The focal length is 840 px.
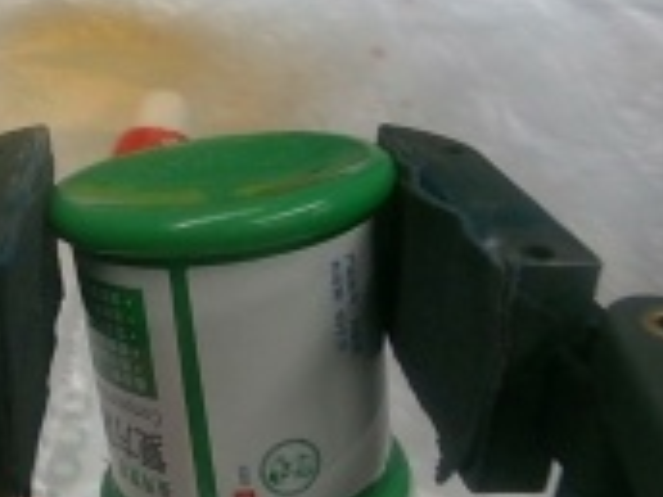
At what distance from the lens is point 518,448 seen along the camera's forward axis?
2.97 inches

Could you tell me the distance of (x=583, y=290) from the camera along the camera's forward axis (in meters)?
0.073

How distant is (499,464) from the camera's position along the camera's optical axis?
0.249 ft

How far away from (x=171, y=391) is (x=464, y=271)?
3.0 centimetres

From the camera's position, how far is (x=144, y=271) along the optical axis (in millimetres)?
78

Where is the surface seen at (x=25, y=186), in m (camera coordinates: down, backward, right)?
(-0.006, -0.080, -0.030)

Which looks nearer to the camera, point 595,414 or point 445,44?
point 595,414

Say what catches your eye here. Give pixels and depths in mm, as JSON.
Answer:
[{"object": "green-capped bottle", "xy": [229, 383], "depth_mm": 81}]

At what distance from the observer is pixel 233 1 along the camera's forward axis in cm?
27.9

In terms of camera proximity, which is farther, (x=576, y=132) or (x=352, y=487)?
(x=576, y=132)

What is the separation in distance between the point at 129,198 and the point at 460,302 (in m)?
0.033

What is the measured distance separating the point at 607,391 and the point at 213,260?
0.111ft

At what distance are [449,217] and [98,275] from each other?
34 mm

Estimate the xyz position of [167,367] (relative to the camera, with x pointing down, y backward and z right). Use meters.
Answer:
(0.012, -0.081, -0.016)

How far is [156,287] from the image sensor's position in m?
0.078

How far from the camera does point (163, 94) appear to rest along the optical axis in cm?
22.0

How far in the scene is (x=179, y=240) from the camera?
0.250 ft
